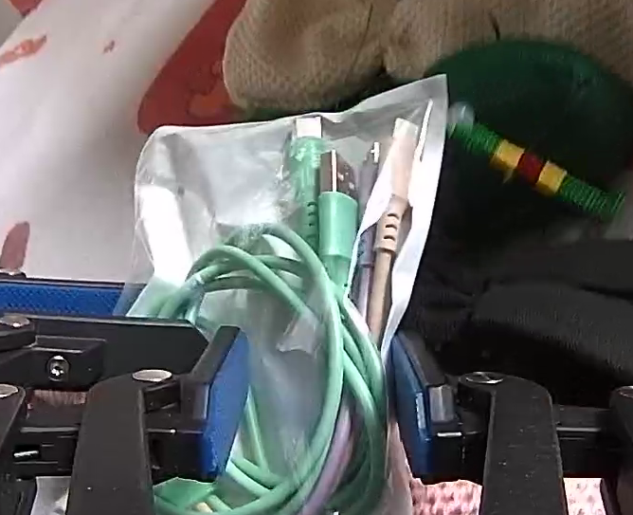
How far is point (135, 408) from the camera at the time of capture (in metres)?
0.092

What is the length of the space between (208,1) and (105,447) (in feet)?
1.247

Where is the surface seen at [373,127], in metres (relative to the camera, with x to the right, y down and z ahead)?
(0.014, -0.032, 0.171)

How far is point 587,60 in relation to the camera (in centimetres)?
18.8

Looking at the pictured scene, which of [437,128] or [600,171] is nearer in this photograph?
[437,128]

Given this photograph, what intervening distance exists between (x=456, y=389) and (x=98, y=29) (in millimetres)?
436

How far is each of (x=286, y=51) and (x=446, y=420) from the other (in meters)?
0.211

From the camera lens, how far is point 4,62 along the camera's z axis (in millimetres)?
525

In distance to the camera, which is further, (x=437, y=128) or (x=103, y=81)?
(x=103, y=81)

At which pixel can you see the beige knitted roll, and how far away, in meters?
(589, 29), 0.216 meters

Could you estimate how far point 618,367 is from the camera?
14.0cm

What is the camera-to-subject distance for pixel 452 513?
0.157m

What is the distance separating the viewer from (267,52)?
11.21 inches

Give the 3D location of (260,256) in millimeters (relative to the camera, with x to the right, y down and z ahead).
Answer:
(-13, 0, 163)

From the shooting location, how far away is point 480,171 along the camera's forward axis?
0.639ft

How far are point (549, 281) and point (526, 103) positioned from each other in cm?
5.3

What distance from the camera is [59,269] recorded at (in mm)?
320

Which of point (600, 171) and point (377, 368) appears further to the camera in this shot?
point (600, 171)
